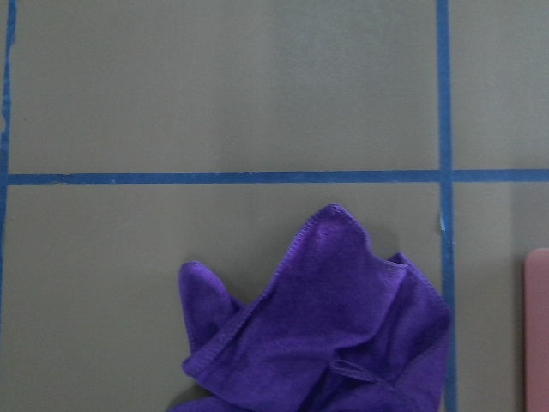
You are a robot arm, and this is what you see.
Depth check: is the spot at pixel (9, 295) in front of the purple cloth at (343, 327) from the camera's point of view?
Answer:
No.
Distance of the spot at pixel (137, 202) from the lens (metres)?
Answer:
Approx. 0.357 metres.
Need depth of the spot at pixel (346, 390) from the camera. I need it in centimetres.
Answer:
Approx. 31.6 centimetres.
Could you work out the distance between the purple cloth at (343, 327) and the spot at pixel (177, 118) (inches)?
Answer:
Approx. 9.0 inches.
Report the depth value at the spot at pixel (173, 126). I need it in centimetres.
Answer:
Approx. 35.6 centimetres.
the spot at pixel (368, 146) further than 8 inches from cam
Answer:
Yes.
